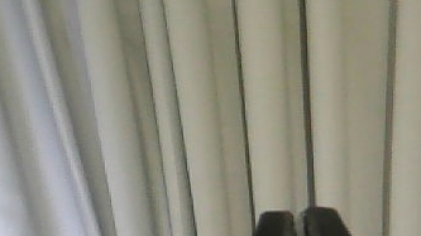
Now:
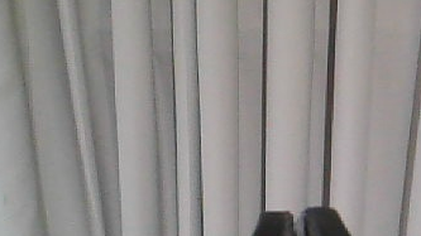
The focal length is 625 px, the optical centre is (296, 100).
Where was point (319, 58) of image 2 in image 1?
[291, 30]
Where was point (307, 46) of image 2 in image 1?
[279, 19]
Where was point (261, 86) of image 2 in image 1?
[236, 62]
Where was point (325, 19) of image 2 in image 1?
out of view
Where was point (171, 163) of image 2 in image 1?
[154, 146]
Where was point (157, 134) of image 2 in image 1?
[137, 119]
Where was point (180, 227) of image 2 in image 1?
[170, 207]
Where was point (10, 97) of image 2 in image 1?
out of view
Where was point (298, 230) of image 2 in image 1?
on the gripper
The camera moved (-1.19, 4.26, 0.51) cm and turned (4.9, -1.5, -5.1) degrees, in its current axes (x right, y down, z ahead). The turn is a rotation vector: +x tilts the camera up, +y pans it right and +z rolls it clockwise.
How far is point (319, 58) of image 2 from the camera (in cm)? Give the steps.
Same point in image 1: (291, 30)
Lens distortion: small
With the camera's turn undone = (291, 30) rotated by (-4.9, 1.5, 5.1) degrees = (311, 84)
Disparity in y = 84 - 58 = 26 px
Pixels from centre = 84 - 100 = -16 px
Depth = (focal length · move down - pixels from centre · move ahead) / disparity = (625 · 4.26 - (-16) · 0.51) / 26 = (2662.5 - (-8.16)) / 26 = 2670.66 / 26 = 102.7 cm
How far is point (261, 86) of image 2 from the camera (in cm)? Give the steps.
Same point in image 1: (236, 62)
Lens distortion: small
With the camera's turn undone = (236, 62) rotated by (-4.9, 1.5, 5.1) degrees = (254, 111)
Disparity in y = 111 - 86 = 25 px
Pixels from centre = 111 - 100 = 11 px
Depth = (focal length · move down - pixels from centre · move ahead) / disparity = (625 · 4.26 - 11 · 0.51) / 25 = (2662.5 - 5.61) / 25 = 2656.89 / 25 = 106.3 cm
